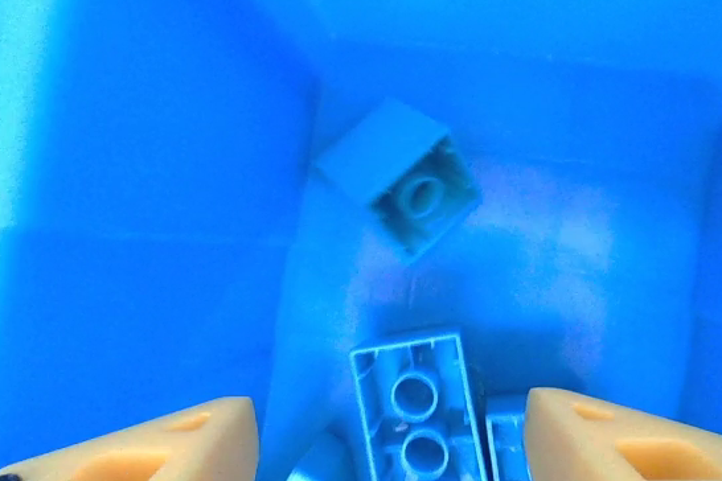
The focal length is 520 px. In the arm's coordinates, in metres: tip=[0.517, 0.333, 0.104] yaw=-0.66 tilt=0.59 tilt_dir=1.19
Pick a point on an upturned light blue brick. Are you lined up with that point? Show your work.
Upturned light blue brick: at (415, 439)
Spot straight below the gripper: (423, 370)
Error right in the picture ~ -0.002 m
Error up in the picture ~ -0.020 m
Picture right, in the arm's axes = (cos(yaw), sin(yaw)) = (cos(-0.66), sin(-0.66)) = (0.790, -0.613)
Picture up, in the arm's axes = (-sin(yaw), cos(yaw)) = (0.613, 0.790)
Move = error right * picture right + error up * picture up = -0.002 * (0.790, -0.613) + (-0.020) * (0.613, 0.790) = (-0.014, -0.015) m
New position = tip + move = (0.517, 0.333) + (-0.014, -0.015) = (0.503, 0.318) m
Distance to move = sqrt((-0.014)**2 + (-0.015)**2) = 0.021 m
Lined up (within 0.02 m)? 0.021 >= 0.02, so no
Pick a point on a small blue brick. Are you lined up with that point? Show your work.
Small blue brick: at (415, 189)
Spot straight below the gripper: (423, 370)
Error right in the picture ~ 0.000 m
Error up in the picture ~ 0.053 m
Picture right, in the arm's axes = (cos(yaw), sin(yaw)) = (cos(-0.66), sin(-0.66)) = (0.790, -0.613)
Picture up, in the arm's axes = (-sin(yaw), cos(yaw)) = (0.613, 0.790)
Move = error right * picture right + error up * picture up = 0.000 * (0.790, -0.613) + 0.053 * (0.613, 0.790) = (0.032, 0.042) m
New position = tip + move = (0.517, 0.333) + (0.032, 0.042) = (0.549, 0.375) m
Distance to move = sqrt(0.032**2 + 0.042**2) = 0.053 m
Lined up (within 0.02 m)? 0.053 >= 0.02, so no
